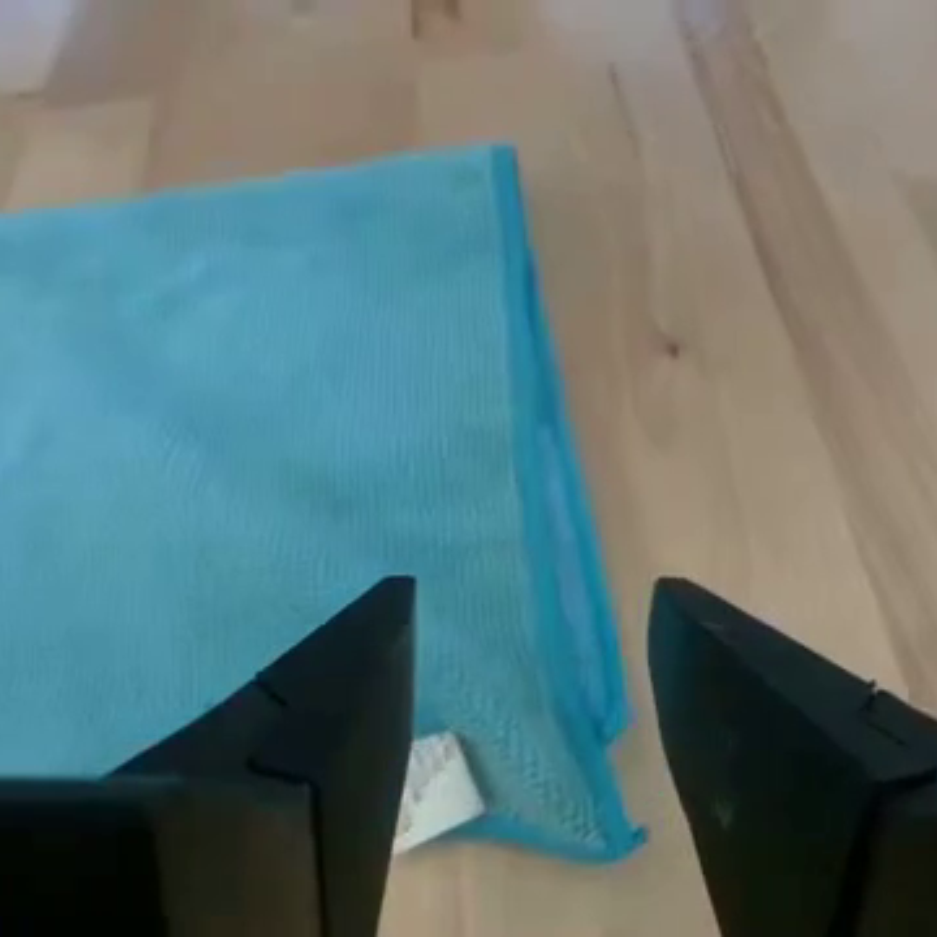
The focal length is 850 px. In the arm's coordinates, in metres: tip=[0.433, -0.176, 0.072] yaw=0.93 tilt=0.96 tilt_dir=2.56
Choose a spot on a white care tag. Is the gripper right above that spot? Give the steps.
White care tag: at (441, 805)
Spot straight below the gripper: (541, 779)
Gap right in the image ≈ -0.020 m
Gap up in the image ≈ -0.005 m
Image right, in the arm's axes = (cos(yaw), sin(yaw)) = (cos(0.93), sin(0.93)) = (0.598, 0.802)
Image up, in the arm's axes = (-sin(yaw), cos(yaw)) = (-0.802, 0.598)
Move = gap right * image right + gap up * image up = -0.020 * (0.598, 0.802) + (-0.005) * (-0.802, 0.598) = (-0.008, -0.019) m
New position = tip + move = (0.433, -0.176) + (-0.008, -0.019) = (0.425, -0.195) m
Length of the move = sqrt((-0.008)^2 + (-0.019)^2) = 0.021 m
Lined up (within 0.02 m)? 0.021 >= 0.02, so no
